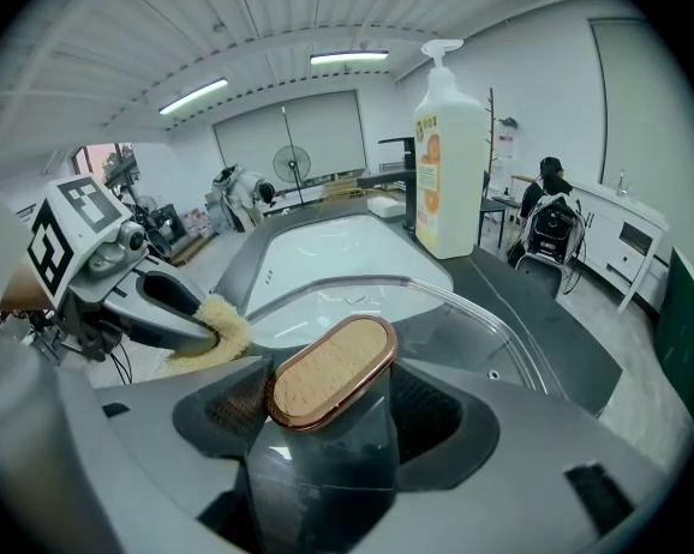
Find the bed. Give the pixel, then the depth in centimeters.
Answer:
Not in view
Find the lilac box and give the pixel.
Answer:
Not visible
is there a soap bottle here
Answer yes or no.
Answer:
Yes
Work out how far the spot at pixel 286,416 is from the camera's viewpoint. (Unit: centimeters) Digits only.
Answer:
7.9
